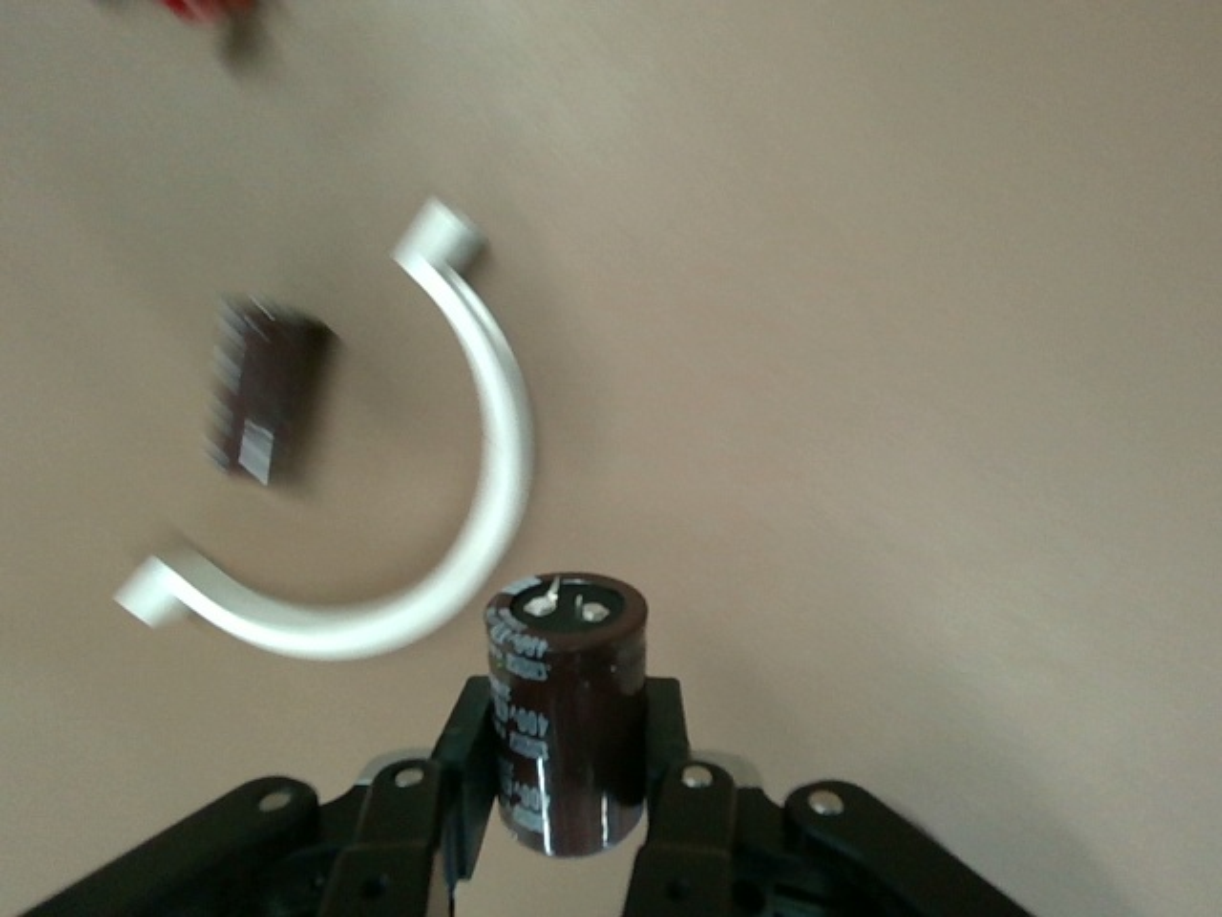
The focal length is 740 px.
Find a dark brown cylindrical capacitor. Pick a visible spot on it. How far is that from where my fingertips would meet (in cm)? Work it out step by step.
Where the fingertips would meet: at (570, 746), depth: about 16.4 cm
Dark brown cylindrical capacitor: at (566, 631), depth: about 12.6 cm
Ahead = object depth - fingertip depth = 12.6 - 16.4 = -3.8 cm
Right of the fingertips: about 0.2 cm
Down from the fingertips: about -3.4 cm
Total distance = sqrt(ahead^2 + right^2 + down^2) = sqrt((-3.8)^2 + 0.2^2 + (-3.4)^2) = 5.1 cm
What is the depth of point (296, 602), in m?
0.303
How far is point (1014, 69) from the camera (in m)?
0.248
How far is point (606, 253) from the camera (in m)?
0.269
